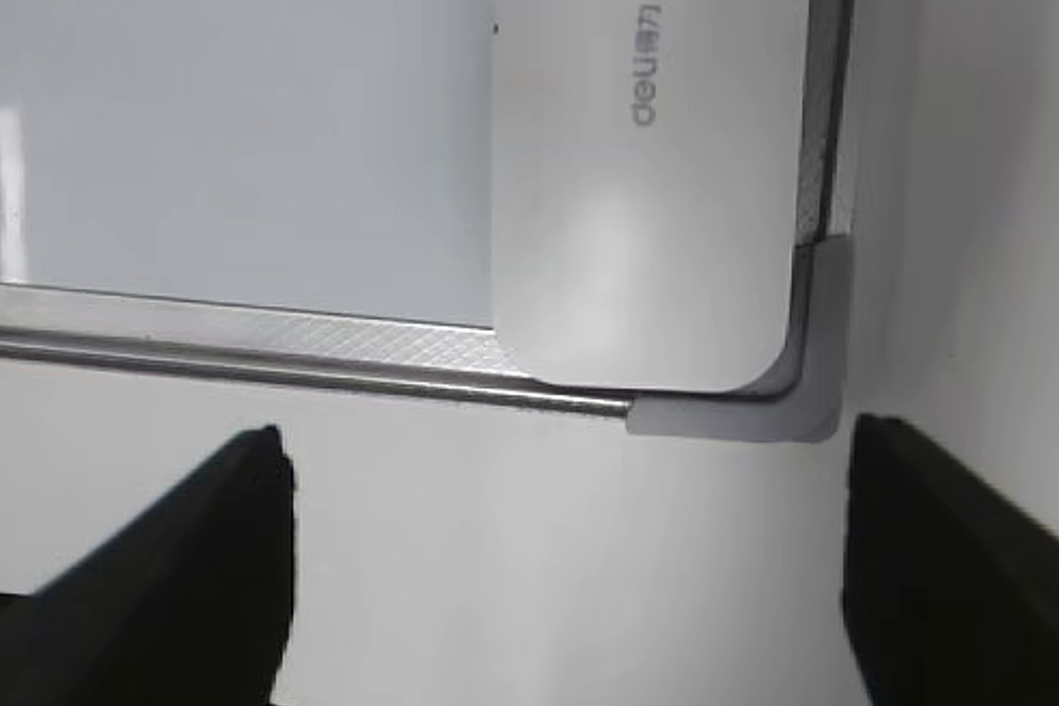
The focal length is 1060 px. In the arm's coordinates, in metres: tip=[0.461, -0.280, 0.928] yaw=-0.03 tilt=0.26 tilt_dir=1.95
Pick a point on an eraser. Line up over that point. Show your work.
Eraser: at (654, 76)
Going straight down, the gripper lands at: (606, 300)
Error right in the image ≈ 0.010 m
Error up in the image ≈ 0.046 m
Image right, in the arm's axes = (cos(yaw), sin(yaw)) = (cos(-0.03), sin(-0.03)) = (1.000, -0.030)
Image up, in the arm's axes = (-sin(yaw), cos(yaw)) = (0.030, 1.000)
Move = error right × image right + error up × image up = 0.010 × (1.000, -0.030) + 0.046 × (0.030, 1.000) = (0.011, 0.046) m
Target = tip + move = (0.461, -0.280) + (0.011, 0.046) = (0.472, -0.234) m
Distance to move = √(0.011² + 0.046²) = 0.047 m
Lined up to begin with (within 0.02 m)? 0.047 ≥ 0.02, so no
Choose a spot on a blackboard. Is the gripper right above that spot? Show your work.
Blackboard: at (184, 33)
Going straight down, the gripper lands at: (606, 300)
Error right in the image ≈ -0.102 m
Error up in the image ≈ 0.055 m
Image right, in the arm's axes = (cos(yaw), sin(yaw)) = (cos(-0.03), sin(-0.03)) = (1.000, -0.030)
Image up, in the arm's axes = (-sin(yaw), cos(yaw)) = (0.030, 1.000)
Move = error right × image right + error up × image up = -0.102 × (1.000, -0.030) + 0.055 × (0.030, 1.000) = (-0.100, 0.058) m
Target = tip + move = (0.461, -0.280) + (-0.100, 0.058) = (0.361, -0.222) m
Distance to move = √((-0.100)² + 0.058²) = 0.116 m
Lined up (within 0.02 m)? 0.116 ≥ 0.02, so no
